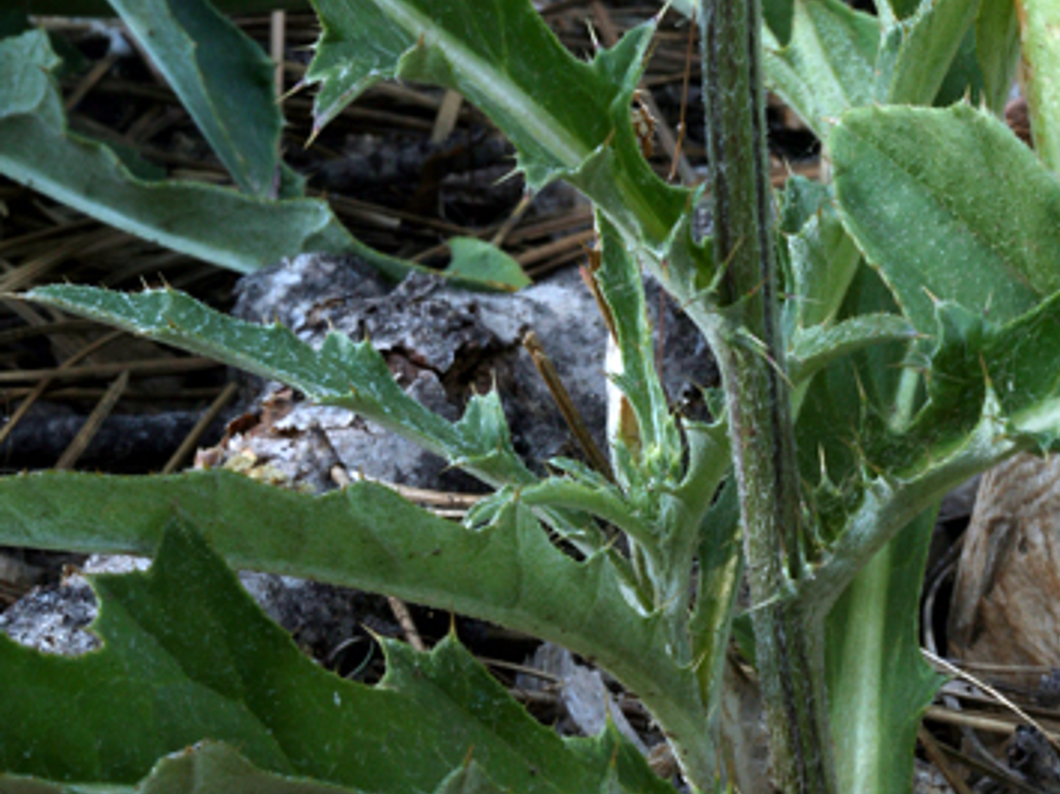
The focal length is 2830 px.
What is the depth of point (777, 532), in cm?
37.0
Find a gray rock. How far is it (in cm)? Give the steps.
Location: (440, 362)
Edge pixels: (261, 398), (703, 350)
Apparent size = sqrt((703 - 261)^2 + (398 - 350)^2) = 445 px
Actual size ≈ 7.8 cm
Distance from the camera = focal length * actual size / apparent size = 2830 * 7.8 / 445 = 49.6 cm
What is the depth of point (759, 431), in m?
0.37
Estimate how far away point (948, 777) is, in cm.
45.3
